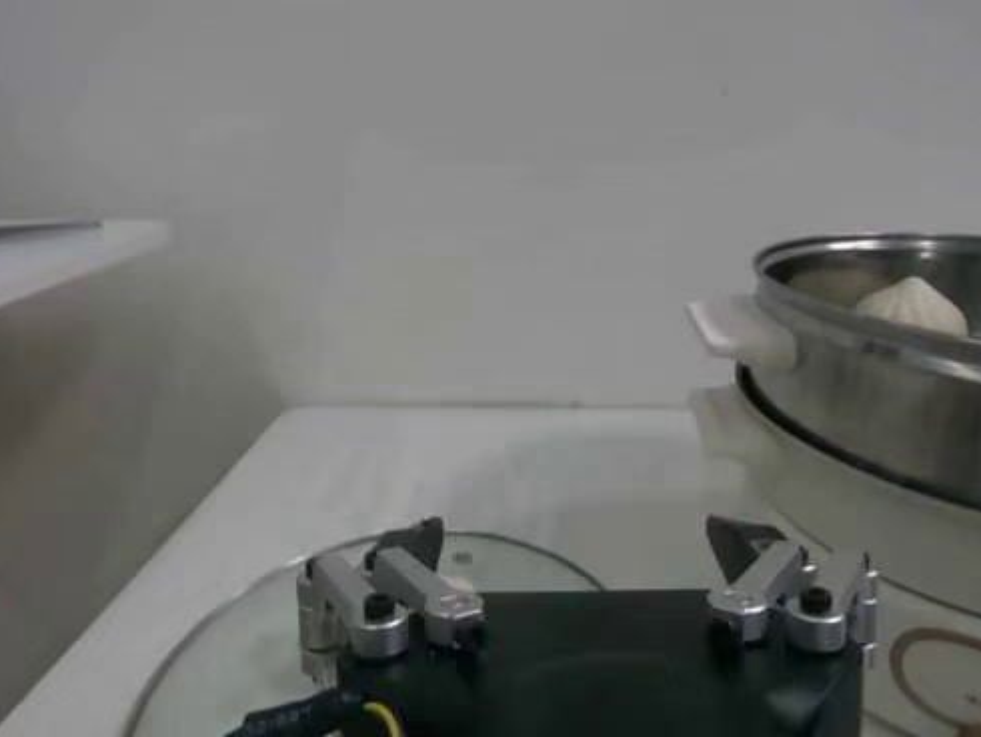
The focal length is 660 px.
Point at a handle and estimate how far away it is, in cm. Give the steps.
Location: (743, 337)
Endpoints: (699, 332), (789, 332)
Apparent size = 789 - 699 = 90 px
Actual size ≈ 4.7 cm
Distance from the camera = focal length × actual size / apparent size = 660 × 4.7 / 90 = 34.5 cm
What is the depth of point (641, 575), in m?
0.47
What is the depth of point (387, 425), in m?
0.69
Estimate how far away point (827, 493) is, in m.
0.34
